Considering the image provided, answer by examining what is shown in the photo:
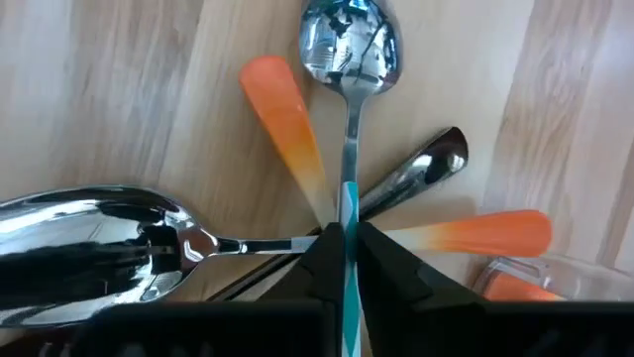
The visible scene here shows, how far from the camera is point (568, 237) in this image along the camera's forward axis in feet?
0.47

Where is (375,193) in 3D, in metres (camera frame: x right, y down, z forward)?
(0.019, 0.004, 0.108)

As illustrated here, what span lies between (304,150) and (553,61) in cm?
11.0

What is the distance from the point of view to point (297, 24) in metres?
0.10

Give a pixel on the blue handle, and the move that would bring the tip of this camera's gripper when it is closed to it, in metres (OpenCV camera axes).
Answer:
(348, 214), offset (-0.002, -0.009, -0.011)

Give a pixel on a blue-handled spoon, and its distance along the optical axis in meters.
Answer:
(349, 59), 0.097 meters

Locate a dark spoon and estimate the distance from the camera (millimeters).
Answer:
(421, 171), 109 millimeters

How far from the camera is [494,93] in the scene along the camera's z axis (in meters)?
0.12

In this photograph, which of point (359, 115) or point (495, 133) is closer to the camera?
point (359, 115)

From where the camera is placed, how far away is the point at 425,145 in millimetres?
113

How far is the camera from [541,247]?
118 millimetres

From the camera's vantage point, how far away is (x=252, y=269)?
0.350ft

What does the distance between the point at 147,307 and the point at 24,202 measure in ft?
0.23

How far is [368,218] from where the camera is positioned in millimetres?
109

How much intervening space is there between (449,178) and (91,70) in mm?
123

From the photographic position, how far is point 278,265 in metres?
0.11

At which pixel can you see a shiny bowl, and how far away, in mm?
(94, 247), 82 mm

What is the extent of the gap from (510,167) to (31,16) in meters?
0.17

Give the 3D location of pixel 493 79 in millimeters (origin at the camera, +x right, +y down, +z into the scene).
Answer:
(66, -39, 122)

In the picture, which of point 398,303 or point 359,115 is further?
point 359,115

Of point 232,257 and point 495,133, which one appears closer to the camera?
point 232,257
